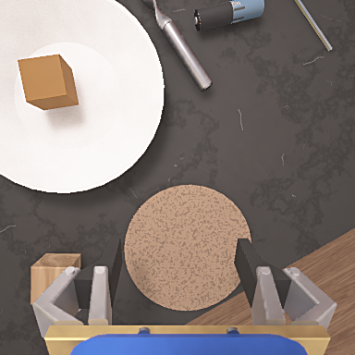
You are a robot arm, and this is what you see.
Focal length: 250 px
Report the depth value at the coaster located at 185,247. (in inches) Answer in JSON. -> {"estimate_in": 7.8}
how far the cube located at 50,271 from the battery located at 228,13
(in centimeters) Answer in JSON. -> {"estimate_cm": 22.3}
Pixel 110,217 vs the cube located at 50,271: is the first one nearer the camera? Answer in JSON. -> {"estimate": false}
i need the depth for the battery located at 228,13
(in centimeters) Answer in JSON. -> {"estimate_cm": 18.2}
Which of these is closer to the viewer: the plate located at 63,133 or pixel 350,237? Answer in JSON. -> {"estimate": "plate located at 63,133"}
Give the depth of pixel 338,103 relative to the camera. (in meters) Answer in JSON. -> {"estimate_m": 0.209}
